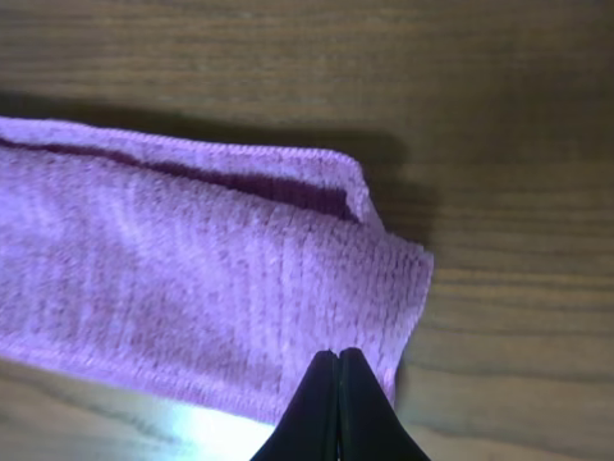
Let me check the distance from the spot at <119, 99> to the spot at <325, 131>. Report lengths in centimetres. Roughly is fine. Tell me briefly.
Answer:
9 centimeters or so.
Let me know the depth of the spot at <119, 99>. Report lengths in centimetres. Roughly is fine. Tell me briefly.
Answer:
Around 19 centimeters.
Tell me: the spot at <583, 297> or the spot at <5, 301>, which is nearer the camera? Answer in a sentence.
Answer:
That would be the spot at <583, 297>.
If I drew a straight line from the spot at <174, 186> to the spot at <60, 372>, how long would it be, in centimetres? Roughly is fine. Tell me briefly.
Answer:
About 11 centimeters, straight-line.
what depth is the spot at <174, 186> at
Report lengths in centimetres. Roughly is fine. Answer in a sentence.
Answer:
I'd estimate 16 centimeters.
